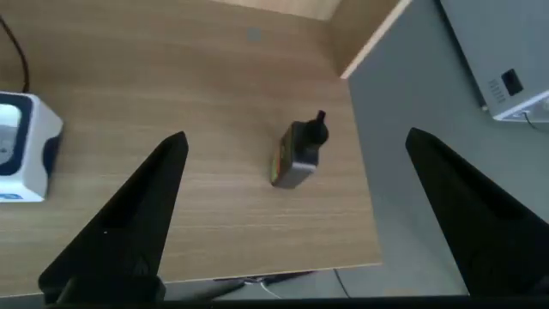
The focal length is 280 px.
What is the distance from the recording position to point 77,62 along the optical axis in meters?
0.397

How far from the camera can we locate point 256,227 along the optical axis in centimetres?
39.5

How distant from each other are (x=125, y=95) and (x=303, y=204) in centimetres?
30.5

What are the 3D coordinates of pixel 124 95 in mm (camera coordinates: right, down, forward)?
(-211, -84, 402)

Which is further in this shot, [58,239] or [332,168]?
[332,168]

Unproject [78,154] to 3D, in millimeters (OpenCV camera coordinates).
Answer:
(-249, 1, 361)

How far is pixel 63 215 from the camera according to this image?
1.089 ft

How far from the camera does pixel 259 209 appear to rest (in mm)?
406

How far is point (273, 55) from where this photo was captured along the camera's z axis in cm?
50.6

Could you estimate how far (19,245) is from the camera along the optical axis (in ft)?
1.017

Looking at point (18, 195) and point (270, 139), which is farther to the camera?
point (270, 139)

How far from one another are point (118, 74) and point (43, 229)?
225mm

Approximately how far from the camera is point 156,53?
0.437 m

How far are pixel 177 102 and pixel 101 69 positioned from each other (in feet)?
0.379

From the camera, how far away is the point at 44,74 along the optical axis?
379 mm

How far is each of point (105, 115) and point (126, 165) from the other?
3.09 inches

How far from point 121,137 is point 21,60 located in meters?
0.164

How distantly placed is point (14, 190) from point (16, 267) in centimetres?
8.4

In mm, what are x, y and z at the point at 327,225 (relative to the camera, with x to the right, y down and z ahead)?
(85, 109, 429)

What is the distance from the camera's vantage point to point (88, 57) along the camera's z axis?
40.3 cm
